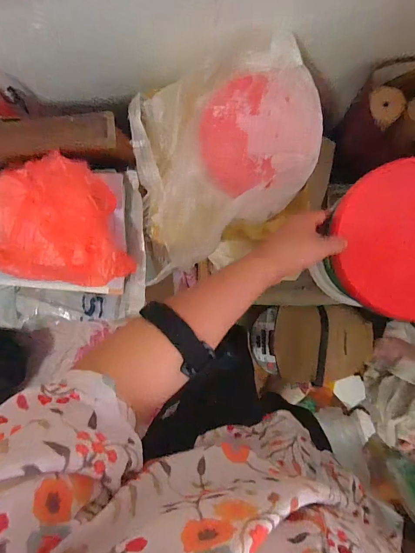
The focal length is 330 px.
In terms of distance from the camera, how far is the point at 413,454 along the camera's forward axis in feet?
3.32

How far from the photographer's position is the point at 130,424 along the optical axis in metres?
0.26

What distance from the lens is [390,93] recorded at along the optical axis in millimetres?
584

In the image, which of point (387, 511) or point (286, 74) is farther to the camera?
point (387, 511)

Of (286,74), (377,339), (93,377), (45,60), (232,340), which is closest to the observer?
(93,377)

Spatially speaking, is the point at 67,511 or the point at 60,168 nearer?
the point at 67,511

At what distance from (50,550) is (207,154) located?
1.686ft

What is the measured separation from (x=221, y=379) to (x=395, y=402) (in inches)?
21.14

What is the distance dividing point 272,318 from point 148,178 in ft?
1.95

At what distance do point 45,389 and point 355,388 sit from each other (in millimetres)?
1192

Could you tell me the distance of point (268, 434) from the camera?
0.37 m

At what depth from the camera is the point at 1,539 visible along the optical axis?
14.4cm

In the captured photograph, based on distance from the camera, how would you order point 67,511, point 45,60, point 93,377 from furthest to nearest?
point 45,60, point 93,377, point 67,511

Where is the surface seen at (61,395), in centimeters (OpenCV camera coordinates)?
(-10.9, 8.9, 24.4)

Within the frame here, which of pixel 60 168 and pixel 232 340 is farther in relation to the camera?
pixel 232 340

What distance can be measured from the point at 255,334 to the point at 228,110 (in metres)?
0.69

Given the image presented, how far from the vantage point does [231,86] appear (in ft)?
1.69

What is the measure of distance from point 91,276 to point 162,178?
21.6 cm

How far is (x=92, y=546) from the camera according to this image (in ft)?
0.58

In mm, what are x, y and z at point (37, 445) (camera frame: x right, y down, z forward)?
(-101, 100, 192)

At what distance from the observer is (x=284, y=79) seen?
1.638 feet

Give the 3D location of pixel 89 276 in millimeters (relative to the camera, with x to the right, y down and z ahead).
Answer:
(-211, 0, 582)

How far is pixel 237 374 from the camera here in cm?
116.6
